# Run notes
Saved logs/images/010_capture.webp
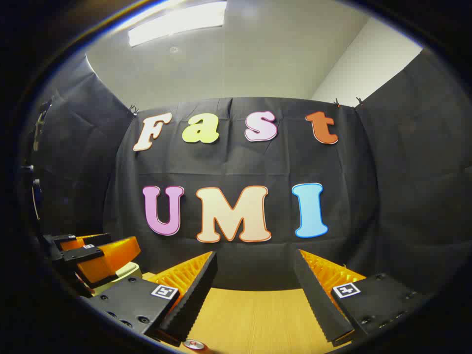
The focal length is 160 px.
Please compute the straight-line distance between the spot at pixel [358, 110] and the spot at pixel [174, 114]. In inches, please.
55.3in
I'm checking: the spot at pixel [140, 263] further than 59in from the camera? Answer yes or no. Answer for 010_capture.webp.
no
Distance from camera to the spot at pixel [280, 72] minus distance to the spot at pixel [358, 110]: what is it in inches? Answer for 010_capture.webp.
39.8in
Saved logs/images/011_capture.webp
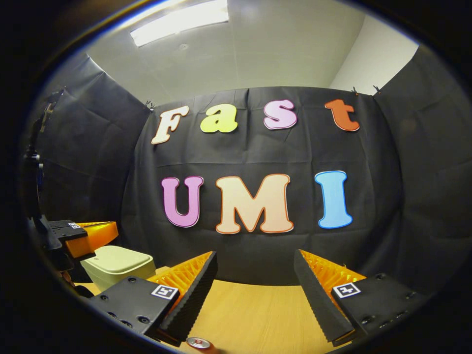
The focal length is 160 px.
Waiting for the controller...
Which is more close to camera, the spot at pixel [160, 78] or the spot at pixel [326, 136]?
the spot at pixel [326, 136]
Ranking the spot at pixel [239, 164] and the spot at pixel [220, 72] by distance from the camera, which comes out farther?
the spot at pixel [220, 72]
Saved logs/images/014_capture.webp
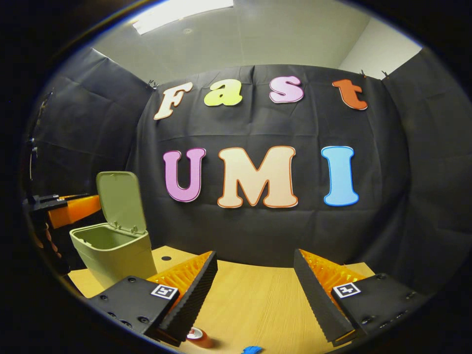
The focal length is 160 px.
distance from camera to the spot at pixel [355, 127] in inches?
23.0in
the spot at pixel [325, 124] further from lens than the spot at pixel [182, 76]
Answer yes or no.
no
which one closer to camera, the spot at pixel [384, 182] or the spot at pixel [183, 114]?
the spot at pixel [384, 182]
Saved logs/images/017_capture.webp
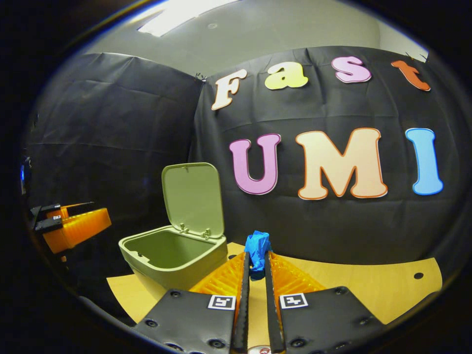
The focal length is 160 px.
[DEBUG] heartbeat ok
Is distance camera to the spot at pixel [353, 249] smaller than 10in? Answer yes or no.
no
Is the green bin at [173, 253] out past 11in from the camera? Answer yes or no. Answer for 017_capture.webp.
yes
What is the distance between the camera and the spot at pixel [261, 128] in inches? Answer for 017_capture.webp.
29.2in
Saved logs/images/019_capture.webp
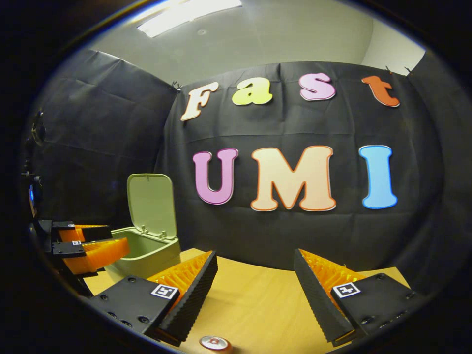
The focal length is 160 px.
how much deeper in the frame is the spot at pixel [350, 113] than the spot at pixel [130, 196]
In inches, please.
4.0in
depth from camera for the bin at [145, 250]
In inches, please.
16.2in
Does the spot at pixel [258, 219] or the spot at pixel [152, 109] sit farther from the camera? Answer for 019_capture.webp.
the spot at pixel [152, 109]
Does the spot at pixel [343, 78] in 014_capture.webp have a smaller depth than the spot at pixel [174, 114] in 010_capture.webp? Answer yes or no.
yes
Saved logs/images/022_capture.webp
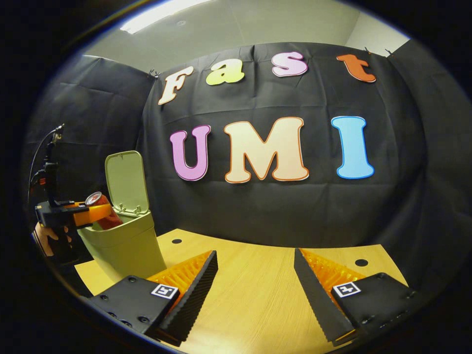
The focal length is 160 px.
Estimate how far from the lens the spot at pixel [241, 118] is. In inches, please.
27.8in
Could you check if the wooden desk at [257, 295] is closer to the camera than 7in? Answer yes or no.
no
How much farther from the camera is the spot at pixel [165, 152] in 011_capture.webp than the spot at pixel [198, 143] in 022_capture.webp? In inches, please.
6.6in
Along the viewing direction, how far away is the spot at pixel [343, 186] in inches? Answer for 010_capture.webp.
27.2in
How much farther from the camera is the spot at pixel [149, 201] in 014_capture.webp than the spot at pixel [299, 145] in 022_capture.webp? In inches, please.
11.1in
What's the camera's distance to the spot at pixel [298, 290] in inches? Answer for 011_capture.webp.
20.4in
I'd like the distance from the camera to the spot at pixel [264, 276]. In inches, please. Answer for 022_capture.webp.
17.5in
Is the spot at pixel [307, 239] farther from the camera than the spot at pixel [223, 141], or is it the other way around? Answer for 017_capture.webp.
the spot at pixel [223, 141]
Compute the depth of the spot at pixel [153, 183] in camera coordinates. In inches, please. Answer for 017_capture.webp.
33.0in
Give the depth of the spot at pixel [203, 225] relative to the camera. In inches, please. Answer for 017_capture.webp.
14.8in
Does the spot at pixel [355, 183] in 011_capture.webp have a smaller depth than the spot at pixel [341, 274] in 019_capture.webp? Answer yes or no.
no
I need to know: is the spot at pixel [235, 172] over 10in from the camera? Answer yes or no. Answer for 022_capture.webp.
yes
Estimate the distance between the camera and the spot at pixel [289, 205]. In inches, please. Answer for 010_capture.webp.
28.3in
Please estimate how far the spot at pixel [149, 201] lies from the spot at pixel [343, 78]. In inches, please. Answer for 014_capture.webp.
61.0in
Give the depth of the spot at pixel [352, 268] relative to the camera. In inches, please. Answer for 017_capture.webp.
16.1in
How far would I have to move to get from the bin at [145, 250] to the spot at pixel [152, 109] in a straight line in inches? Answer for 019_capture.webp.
39.8in
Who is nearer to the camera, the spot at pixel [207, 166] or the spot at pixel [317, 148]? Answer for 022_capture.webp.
the spot at pixel [317, 148]
